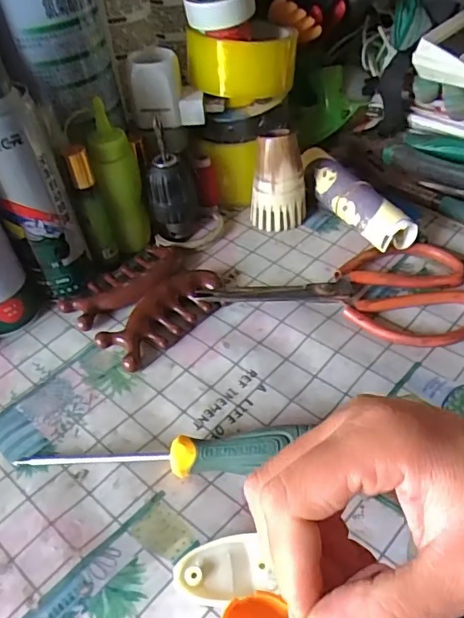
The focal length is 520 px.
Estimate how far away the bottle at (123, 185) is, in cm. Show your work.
Edge pixels: (93, 98), (144, 249)
Real size ≈ 12.5 cm
Size in the image = sqrt((144 - 93)^2 + (249 - 98)^2) = 159 px
Distance = focal length * real size / size in the image = 520 * 12.5 / 159 = 40.9 cm
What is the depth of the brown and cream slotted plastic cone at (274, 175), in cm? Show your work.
Edge pixels: (279, 130), (279, 232)
Real size ≈ 8.7 cm
Size in the image = 232 - 130 = 102 px
Distance = focal length * real size / size in the image = 520 * 8.7 / 102 = 44.4 cm
